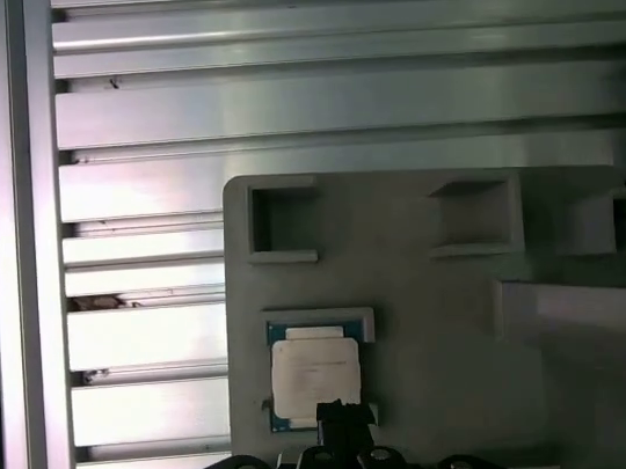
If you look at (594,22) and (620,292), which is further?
(594,22)

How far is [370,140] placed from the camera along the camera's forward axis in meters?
0.253

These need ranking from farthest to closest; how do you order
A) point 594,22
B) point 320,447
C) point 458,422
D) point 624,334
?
point 594,22
point 458,422
point 624,334
point 320,447

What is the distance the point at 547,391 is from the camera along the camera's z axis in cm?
23.9

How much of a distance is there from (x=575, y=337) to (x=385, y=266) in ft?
0.315

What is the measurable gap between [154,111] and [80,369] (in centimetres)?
14.4

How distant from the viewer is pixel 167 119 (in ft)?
0.823

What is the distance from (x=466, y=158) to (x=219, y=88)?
0.461 feet

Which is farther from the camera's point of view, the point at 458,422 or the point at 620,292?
the point at 458,422

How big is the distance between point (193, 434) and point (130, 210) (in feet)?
0.409

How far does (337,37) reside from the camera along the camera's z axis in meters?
0.255

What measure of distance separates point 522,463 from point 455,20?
245 mm

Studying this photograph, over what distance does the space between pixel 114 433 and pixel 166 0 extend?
0.777 ft

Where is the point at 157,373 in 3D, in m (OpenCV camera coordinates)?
(-0.083, 0.074, 0.243)

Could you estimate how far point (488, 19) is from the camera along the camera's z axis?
0.258m

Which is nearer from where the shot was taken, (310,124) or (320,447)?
(320,447)

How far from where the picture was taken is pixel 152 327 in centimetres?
24.3

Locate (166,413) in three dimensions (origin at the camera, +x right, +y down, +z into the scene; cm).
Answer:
(-7.8, 9.5, 24.0)

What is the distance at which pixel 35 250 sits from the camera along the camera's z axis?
0.804 ft

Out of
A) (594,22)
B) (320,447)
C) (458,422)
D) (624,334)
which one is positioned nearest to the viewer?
(320,447)

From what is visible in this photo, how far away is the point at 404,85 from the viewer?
0.834 ft

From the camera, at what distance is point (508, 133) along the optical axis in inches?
10.03

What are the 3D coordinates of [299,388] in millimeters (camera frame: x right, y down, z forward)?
(-7, 75, 222)
